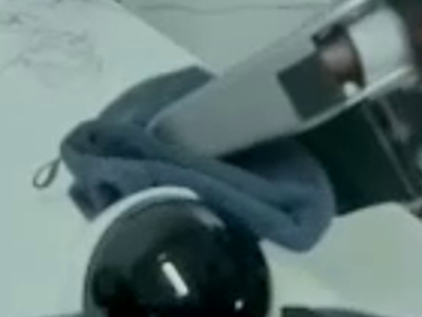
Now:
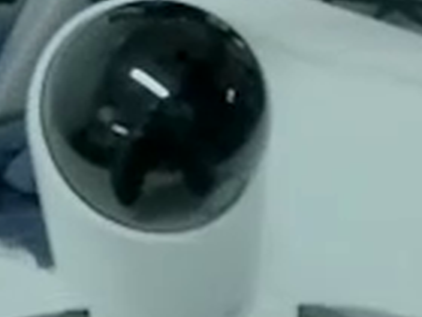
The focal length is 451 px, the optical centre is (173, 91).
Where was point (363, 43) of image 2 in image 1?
[412, 251]
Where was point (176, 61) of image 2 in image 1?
moved
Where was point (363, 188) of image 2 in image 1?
out of view
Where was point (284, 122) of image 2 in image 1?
out of view
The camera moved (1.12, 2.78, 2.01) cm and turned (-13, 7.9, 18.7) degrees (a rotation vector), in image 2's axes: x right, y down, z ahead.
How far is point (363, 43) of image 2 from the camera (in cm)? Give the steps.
In image 1: (412, 251)
Lens distortion: too large to triangulate
Depth by eye ≈ 33.7 cm
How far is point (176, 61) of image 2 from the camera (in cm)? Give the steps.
In image 1: it moved, so can't triangulate
Depth by eye ≈ 10.0 cm
